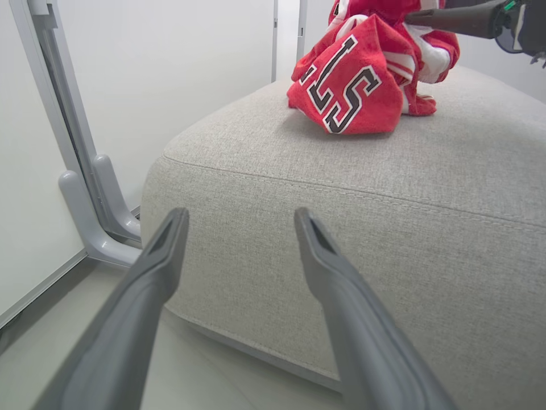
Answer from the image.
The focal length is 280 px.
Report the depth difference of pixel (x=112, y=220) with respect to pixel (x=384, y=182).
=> 344 mm
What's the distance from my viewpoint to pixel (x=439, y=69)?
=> 284 mm
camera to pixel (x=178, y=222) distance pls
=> 95 mm
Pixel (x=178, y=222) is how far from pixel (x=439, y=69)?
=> 311 mm
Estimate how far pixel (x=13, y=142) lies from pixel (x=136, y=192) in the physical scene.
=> 288 mm
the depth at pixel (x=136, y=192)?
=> 646 mm
